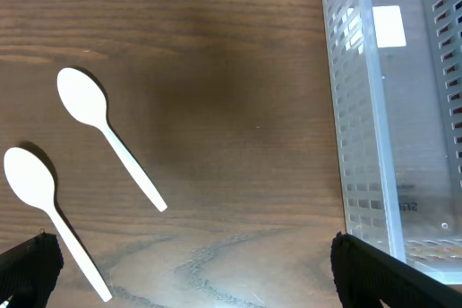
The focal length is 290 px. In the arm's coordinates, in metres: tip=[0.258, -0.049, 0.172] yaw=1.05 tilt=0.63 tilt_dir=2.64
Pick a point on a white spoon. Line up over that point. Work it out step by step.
White spoon: pixel (81, 93)
Spot straight below the gripper: (193, 215)
Offset right in the picture: about -0.114 m
Offset up in the picture: about 0.120 m
Picture right, in the arm's axes = (cos(yaw), sin(yaw)) = (cos(1.05), sin(1.05)) = (0.498, 0.867)
Picture up, in the arm's axes = (-sin(yaw), cos(yaw)) = (-0.867, 0.498)
Move = offset right * picture right + offset up * picture up = -0.114 * (0.498, 0.867) + 0.120 * (-0.867, 0.498) = (-0.161, -0.039) m
Goal = tip + move = (0.258, -0.049) + (-0.161, -0.039) = (0.097, -0.088) m
Distance to move = sqrt((-0.161)^2 + (-0.039)^2) = 0.166 m
Already lined up (within 0.02 m)? 0.166 >= 0.02, so no
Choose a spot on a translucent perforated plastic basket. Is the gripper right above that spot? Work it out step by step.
Translucent perforated plastic basket: pixel (401, 27)
Spot straight below the gripper: (193, 215)
Offset right in the picture: about 0.213 m
Offset up in the picture: about 0.191 m
Picture right, in the arm's axes = (cos(yaw), sin(yaw)) = (cos(1.05), sin(1.05)) = (0.498, 0.867)
Picture up, in the arm's axes = (-sin(yaw), cos(yaw)) = (-0.867, 0.498)
Move = offset right * picture right + offset up * picture up = 0.213 * (0.498, 0.867) + 0.191 * (-0.867, 0.498) = (-0.060, 0.280) m
Goal = tip + move = (0.258, -0.049) + (-0.060, 0.280) = (0.198, 0.231) m
Distance to move = sqrt((-0.060)^2 + 0.280^2) = 0.286 m
Lined up (within 0.02 m)? 0.286 >= 0.02, so no
